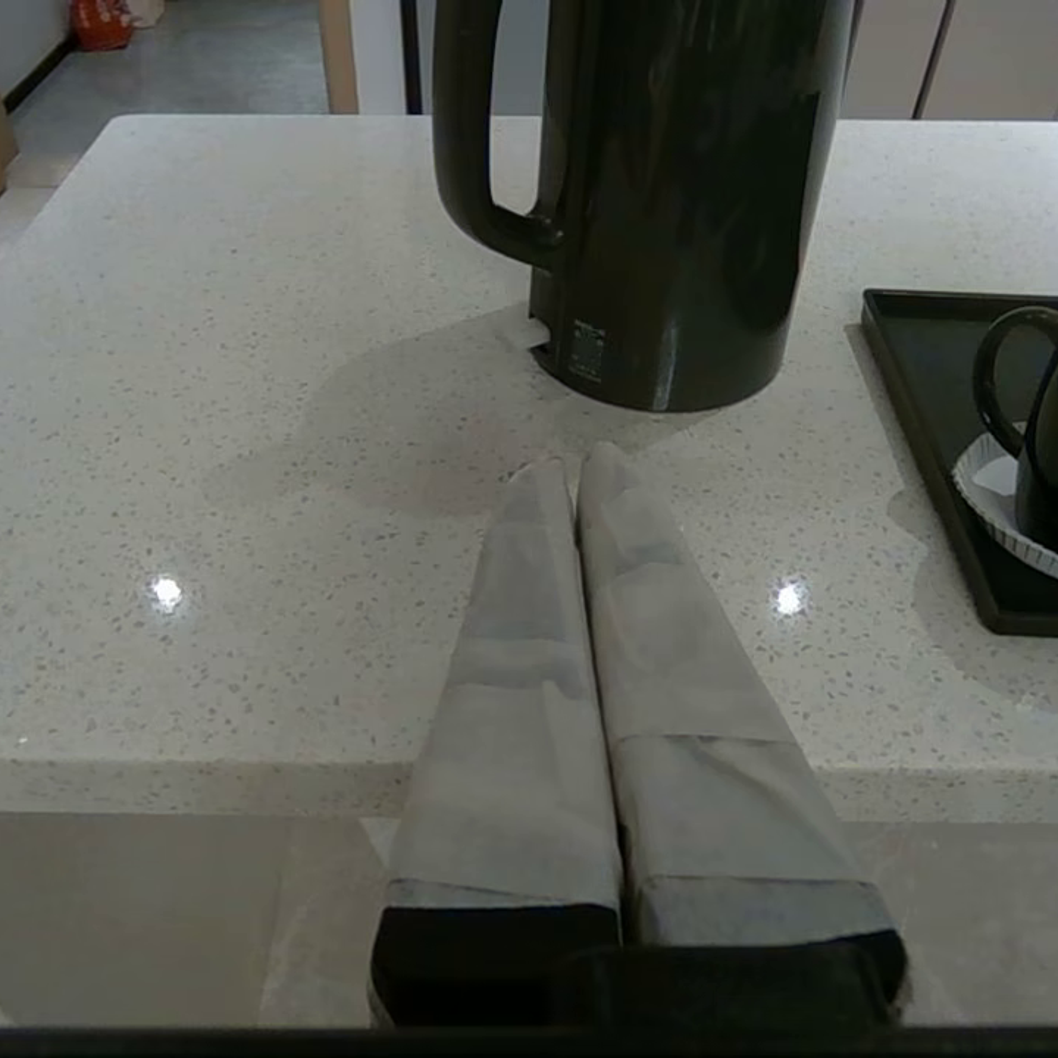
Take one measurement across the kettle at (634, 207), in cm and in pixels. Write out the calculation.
Physical size ≈ 17.1 cm
Opposite edges: (443, 207), (816, 207)
Size in pixels = 816 - 443 = 373 px
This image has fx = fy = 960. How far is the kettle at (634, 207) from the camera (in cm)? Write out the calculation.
Distance from the camera = focal length · physical size / size in pixels = 960 · 17.1 / 373 = 44.0 cm
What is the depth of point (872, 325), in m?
0.53
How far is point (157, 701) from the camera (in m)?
0.35
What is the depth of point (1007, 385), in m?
0.49
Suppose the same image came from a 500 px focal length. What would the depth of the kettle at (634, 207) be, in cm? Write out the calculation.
Distance from the camera = focal length · physical size / size in pixels = 500 · 17.1 / 373 = 22.9 cm
